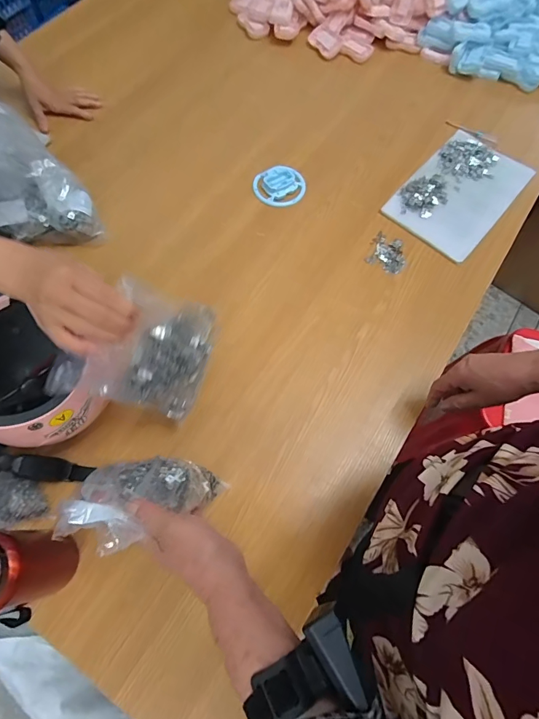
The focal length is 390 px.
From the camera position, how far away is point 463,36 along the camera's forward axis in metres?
0.940

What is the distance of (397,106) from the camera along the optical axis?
94.9 cm

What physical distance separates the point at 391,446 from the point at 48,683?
755 millimetres

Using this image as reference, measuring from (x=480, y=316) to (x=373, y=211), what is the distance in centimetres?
104.9

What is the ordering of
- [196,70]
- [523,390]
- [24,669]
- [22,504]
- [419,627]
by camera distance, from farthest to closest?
[196,70] > [24,669] > [22,504] > [523,390] > [419,627]

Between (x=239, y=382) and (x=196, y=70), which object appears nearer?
(x=239, y=382)

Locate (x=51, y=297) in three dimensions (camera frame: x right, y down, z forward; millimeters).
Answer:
(-193, -53, 346)

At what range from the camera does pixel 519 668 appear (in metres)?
0.194

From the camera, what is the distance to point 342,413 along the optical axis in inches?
24.99

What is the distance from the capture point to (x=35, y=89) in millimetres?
840

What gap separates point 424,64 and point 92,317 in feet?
3.525

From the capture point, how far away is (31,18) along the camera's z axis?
205.8 centimetres

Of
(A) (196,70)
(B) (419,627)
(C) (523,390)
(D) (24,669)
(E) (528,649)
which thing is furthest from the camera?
(A) (196,70)

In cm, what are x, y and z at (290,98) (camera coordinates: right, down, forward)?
(4.9, -60.7, 93.6)

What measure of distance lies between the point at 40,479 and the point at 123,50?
102.8cm

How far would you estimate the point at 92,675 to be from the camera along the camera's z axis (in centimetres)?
48.0

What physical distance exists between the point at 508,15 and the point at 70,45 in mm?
1023

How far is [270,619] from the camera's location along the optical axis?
325 millimetres

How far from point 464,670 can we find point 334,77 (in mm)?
1139

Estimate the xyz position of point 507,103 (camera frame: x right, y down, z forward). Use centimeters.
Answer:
(57.7, -61.5, 97.7)

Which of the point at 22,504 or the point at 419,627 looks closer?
the point at 419,627

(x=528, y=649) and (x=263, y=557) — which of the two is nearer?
(x=528, y=649)

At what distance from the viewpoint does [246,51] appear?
0.996m
